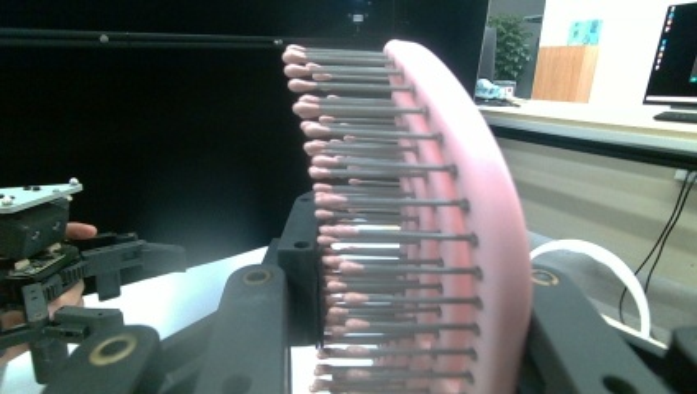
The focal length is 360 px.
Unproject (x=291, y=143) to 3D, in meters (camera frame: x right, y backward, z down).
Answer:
(-0.230, -1.461, -0.214)

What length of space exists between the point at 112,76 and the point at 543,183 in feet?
5.125

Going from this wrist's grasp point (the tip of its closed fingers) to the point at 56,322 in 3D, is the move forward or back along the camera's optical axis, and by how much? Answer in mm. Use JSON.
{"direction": "forward", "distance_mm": 109}

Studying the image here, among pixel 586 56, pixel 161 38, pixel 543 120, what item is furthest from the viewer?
pixel 586 56

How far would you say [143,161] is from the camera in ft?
3.738

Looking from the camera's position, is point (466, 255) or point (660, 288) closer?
point (466, 255)

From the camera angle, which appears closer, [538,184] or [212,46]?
[212,46]

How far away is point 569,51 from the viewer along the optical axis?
3.465 m

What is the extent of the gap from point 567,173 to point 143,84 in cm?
150.8

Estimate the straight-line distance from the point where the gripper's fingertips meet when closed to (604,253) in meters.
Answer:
0.211

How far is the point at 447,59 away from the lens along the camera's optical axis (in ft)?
4.381

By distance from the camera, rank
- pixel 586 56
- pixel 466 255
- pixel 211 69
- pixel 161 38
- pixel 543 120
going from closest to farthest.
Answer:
pixel 466 255 < pixel 161 38 < pixel 211 69 < pixel 543 120 < pixel 586 56

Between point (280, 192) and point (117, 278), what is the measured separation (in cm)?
117.2

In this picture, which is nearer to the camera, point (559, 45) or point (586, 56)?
point (586, 56)

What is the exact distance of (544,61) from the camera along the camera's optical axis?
3.676 meters

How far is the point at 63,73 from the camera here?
3.175 ft

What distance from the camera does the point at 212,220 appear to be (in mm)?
1327

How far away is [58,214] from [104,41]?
97.4 cm

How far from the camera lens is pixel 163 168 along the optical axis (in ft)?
3.870

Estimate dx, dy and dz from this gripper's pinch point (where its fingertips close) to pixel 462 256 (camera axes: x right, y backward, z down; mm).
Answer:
(11, 52, 4)

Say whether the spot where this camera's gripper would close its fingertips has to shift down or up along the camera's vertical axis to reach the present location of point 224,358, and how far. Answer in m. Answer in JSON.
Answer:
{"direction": "down", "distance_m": 0.017}

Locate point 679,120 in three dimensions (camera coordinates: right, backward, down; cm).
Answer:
(112.6, -120.5, -25.6)

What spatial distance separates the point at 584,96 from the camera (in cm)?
353.9

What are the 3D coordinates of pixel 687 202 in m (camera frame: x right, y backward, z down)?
(1.039, -1.085, 0.021)

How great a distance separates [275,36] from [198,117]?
404mm

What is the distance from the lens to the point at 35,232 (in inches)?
10.08

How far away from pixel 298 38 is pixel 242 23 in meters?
0.215
